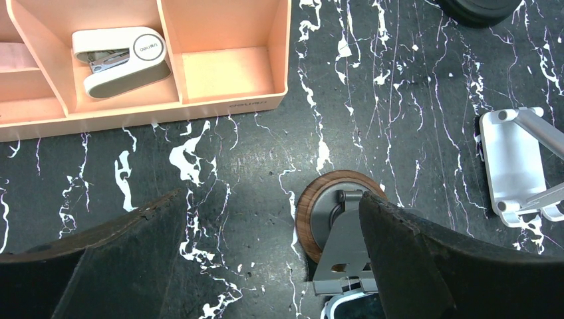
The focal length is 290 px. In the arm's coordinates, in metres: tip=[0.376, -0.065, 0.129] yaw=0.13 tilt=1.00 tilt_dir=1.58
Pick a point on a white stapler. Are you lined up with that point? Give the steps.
White stapler: pixel (122, 52)
Where the gripper would land, going straight down: (251, 195)
Error right in the picture ≈ -0.100 m
Error up in the picture ≈ 0.102 m
Picture right, in the arm's axes = (cos(yaw), sin(yaw)) = (cos(0.13), sin(0.13)) = (0.992, 0.130)
Picture up, in the arm's axes = (-sin(yaw), cos(yaw)) = (-0.130, 0.992)
Move = error right × picture right + error up × picture up = -0.100 × (0.992, 0.130) + 0.102 × (-0.130, 0.992) = (-0.112, 0.088) m
New position = tip + move = (0.376, -0.065) + (-0.112, 0.088) = (0.264, 0.023) m
Length of the move = √((-0.112)² + 0.088²) = 0.142 m
Lined up (within 0.02 m)? 0.142 ≥ 0.02, so no
